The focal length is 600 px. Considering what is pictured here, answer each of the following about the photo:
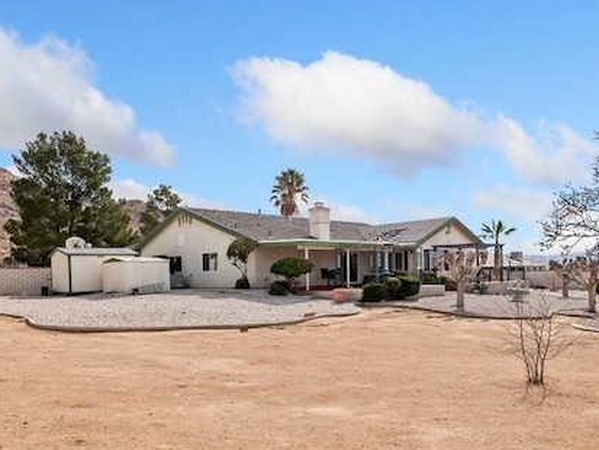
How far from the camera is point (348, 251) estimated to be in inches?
1285

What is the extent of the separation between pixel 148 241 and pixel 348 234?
1236 centimetres

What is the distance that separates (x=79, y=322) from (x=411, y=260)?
23.6 meters

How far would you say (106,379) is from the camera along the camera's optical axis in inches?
379

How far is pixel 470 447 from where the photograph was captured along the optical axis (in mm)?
6188

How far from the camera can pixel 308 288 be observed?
98.3 feet

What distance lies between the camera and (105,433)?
260 inches

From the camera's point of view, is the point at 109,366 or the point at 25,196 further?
the point at 25,196

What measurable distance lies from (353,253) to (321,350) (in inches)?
870

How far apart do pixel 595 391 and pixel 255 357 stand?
20.4 ft

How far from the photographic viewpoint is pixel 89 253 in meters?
30.3

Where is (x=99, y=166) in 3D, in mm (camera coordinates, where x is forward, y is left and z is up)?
(39581, 13081, 3845)

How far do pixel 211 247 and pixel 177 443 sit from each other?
87.5 ft

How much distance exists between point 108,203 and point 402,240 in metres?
19.4

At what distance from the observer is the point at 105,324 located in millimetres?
17336

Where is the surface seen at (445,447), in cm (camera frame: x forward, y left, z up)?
(618, -151, -229)

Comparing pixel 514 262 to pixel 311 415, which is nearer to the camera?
pixel 311 415

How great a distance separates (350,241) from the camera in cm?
3222

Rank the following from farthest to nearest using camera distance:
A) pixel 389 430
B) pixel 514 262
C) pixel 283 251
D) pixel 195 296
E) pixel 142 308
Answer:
1. pixel 514 262
2. pixel 283 251
3. pixel 195 296
4. pixel 142 308
5. pixel 389 430

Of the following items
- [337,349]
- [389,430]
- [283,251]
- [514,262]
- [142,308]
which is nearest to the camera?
[389,430]

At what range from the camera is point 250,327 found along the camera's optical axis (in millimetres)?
17606

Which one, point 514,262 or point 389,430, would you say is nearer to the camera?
point 389,430

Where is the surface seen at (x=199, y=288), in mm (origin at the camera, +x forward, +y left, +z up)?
(32972, 5438, -3439)
